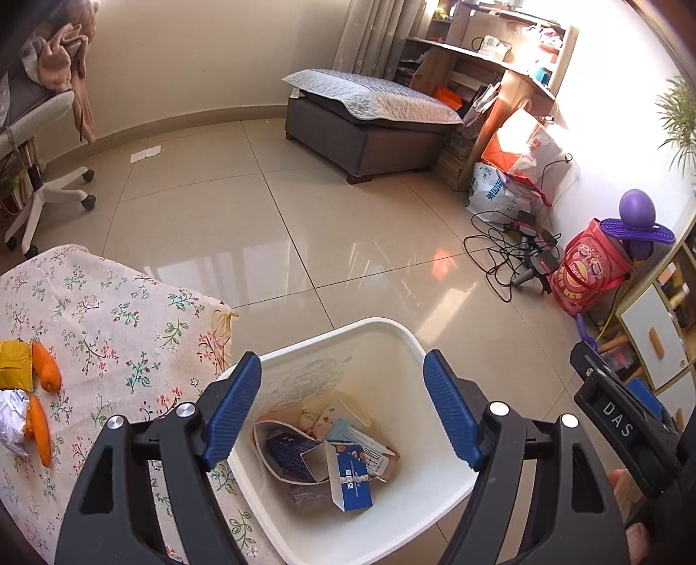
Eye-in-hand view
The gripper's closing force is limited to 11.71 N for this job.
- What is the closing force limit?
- The closing force limit is 11.71 N.
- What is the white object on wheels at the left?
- Chair
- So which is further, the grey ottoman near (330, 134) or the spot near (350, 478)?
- the grey ottoman
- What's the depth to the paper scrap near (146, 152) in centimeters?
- 94.5 cm
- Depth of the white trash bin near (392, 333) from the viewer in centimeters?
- 29.4 cm
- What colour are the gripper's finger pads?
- Blue
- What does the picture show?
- A gripper with two fingers is held over a white bin with some rubbish in it, in a tiled room with a floral cloth, an ottoman and a cluttered desk.
